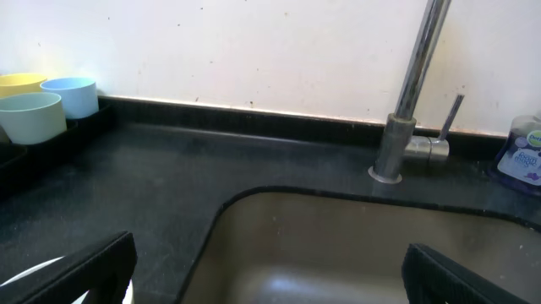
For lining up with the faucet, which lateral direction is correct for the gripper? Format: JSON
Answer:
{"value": "right"}
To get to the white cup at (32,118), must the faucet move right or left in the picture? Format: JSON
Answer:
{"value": "left"}
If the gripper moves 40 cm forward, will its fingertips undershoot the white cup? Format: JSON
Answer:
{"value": false}
